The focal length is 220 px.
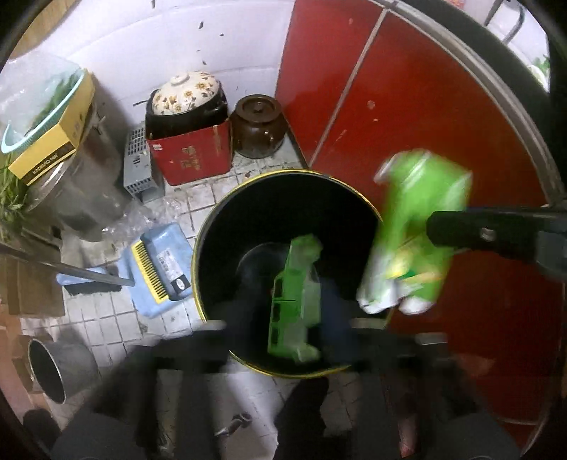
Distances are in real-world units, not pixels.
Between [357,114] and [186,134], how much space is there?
17.80 inches

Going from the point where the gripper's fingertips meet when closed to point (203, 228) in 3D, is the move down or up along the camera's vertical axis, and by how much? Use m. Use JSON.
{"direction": "up", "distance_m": 0.036}

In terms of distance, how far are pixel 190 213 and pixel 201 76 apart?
47.4cm

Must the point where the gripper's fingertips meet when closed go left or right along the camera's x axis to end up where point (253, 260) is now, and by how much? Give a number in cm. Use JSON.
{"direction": "left", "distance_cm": 6.5}

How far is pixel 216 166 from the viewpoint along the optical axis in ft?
2.391

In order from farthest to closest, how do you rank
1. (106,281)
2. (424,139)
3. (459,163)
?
1. (106,281)
2. (424,139)
3. (459,163)

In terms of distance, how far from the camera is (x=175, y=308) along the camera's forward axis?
61.5cm

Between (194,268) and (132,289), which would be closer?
(194,268)

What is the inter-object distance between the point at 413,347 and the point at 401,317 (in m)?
0.484

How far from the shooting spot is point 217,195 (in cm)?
76.7

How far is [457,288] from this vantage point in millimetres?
273

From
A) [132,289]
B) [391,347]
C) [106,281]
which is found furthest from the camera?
[132,289]

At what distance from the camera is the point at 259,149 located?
75.5 cm

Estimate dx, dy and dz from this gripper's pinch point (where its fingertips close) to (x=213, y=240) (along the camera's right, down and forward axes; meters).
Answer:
(-0.083, -0.022, 0.118)

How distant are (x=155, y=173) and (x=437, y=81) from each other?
0.798 metres

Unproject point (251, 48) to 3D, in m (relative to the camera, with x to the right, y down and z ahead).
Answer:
(-0.111, -0.620, 0.544)

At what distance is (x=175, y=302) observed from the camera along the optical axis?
586 millimetres

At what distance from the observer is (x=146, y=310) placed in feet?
1.740

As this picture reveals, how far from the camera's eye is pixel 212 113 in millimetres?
528

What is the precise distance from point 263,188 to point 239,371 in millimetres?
612

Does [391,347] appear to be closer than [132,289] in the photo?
Yes

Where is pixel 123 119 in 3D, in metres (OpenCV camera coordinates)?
(-0.621, -0.427, 0.584)

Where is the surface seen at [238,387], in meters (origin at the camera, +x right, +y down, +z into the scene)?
(-0.151, 0.516, 0.565)

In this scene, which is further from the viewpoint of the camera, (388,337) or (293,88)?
(293,88)

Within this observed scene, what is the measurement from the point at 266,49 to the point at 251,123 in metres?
0.299

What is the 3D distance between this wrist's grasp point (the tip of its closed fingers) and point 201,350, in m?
0.074

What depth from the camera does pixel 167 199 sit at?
2.381 feet
